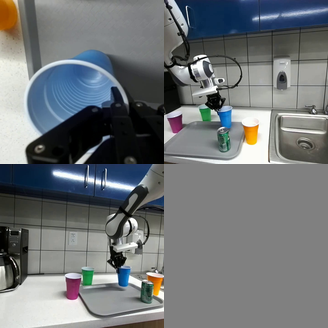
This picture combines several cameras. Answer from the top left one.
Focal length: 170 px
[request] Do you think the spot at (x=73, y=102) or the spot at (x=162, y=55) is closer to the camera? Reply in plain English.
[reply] Should be the spot at (x=73, y=102).
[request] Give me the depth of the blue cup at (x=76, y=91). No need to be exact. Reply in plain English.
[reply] It's about 23 cm away.
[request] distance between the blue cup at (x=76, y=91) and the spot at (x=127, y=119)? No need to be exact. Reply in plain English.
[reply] That's roughly 13 cm.
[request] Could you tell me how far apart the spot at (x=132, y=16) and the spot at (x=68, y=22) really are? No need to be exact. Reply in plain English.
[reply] Somewhere around 10 cm.
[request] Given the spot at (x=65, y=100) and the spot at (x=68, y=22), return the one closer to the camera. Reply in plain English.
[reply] The spot at (x=65, y=100) sits closer.
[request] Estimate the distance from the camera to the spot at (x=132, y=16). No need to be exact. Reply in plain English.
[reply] It's roughly 24 cm from the lens.
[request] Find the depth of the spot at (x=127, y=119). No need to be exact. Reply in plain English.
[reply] Roughly 10 cm.
